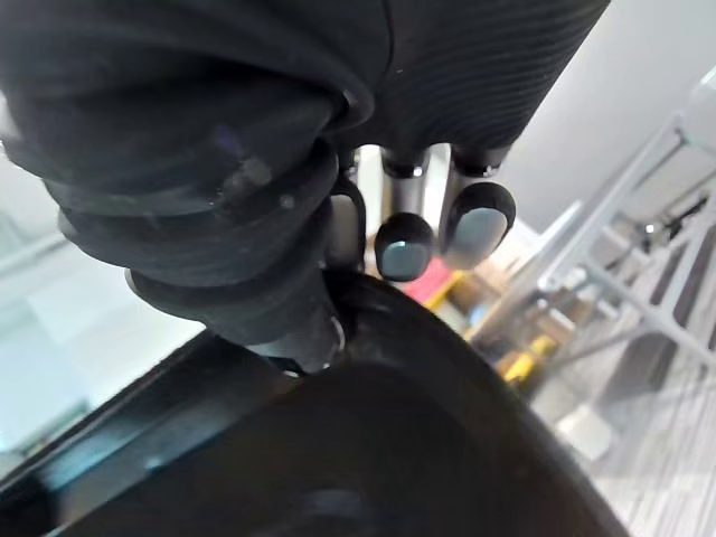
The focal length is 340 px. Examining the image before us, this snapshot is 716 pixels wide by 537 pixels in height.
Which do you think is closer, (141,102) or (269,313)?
(141,102)

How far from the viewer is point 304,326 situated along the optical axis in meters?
0.09

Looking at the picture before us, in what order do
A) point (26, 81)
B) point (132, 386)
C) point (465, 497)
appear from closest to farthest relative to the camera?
point (26, 81)
point (465, 497)
point (132, 386)

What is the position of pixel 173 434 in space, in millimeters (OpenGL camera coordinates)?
(-72, -63, -141)

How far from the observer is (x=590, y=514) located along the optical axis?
0.301 ft

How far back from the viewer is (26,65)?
40 mm

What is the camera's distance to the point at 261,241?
0.06m

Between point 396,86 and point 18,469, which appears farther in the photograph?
point 18,469

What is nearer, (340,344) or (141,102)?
(141,102)

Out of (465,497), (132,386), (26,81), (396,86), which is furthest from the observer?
(132,386)

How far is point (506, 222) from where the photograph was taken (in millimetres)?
109

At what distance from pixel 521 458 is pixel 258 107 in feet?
0.35

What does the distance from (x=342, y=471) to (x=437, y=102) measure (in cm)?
12.2

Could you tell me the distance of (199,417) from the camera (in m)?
0.14

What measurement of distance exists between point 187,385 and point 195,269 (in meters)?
0.09

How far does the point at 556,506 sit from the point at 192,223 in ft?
0.37

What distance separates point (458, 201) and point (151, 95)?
0.09 meters

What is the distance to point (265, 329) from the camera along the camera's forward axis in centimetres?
7.8

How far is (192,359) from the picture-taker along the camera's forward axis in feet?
0.42

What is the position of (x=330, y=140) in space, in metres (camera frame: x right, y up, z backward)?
(-0.004, 0.034, -0.081)

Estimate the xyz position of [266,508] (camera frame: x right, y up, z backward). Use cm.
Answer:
(-3.3, -9.1, -13.8)

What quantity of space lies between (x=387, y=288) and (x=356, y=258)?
0.01 meters

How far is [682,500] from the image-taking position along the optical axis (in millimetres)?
856
